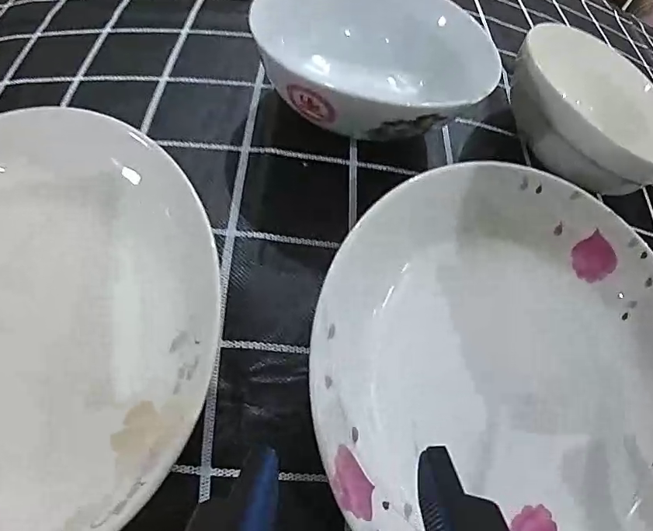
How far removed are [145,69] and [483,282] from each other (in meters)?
0.213

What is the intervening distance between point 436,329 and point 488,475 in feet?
0.198

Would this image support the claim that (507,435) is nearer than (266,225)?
Yes

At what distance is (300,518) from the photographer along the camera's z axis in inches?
5.91

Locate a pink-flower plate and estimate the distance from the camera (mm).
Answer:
(507, 369), 180 mm

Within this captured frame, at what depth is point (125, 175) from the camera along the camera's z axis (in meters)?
0.168

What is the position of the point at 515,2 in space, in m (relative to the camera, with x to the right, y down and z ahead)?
(0.171, -0.254, 0.374)

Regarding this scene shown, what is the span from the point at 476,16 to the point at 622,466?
0.340 meters

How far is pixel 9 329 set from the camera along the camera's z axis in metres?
0.149

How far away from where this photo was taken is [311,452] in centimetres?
16.4

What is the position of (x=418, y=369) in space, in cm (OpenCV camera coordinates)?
(3.4, 3.8, 17.1)

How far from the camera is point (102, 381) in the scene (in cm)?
14.5

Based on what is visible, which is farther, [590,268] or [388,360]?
[590,268]

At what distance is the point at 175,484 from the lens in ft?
0.487

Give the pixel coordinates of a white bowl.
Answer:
[592, 109]

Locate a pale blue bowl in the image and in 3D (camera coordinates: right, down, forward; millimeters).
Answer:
[375,52], at (25, -117, 240)

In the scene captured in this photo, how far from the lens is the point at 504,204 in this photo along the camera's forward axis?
18.8 centimetres

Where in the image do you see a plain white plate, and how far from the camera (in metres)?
(11,348), 0.146 metres

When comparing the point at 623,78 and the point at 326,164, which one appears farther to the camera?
the point at 623,78

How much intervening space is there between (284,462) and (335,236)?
99 mm

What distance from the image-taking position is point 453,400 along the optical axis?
170 mm
